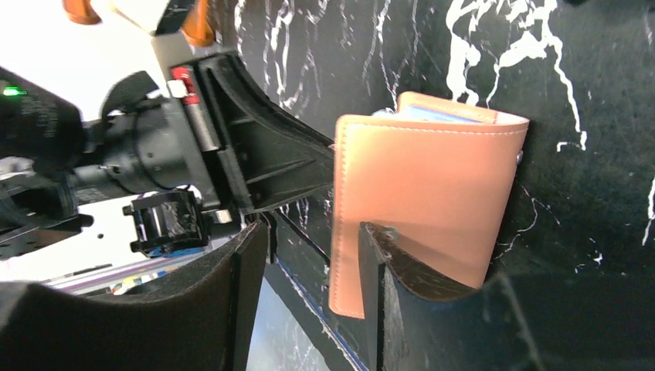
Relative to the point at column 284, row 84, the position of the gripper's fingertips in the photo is lower.
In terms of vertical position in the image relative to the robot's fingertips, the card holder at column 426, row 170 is further up.
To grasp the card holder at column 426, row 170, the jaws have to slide right.
